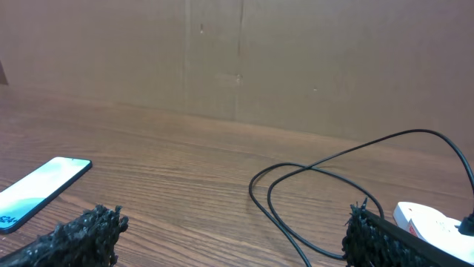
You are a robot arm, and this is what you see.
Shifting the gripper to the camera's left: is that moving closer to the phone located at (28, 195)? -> yes
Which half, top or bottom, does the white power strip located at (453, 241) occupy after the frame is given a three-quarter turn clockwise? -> top
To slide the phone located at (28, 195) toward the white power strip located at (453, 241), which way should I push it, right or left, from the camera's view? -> right
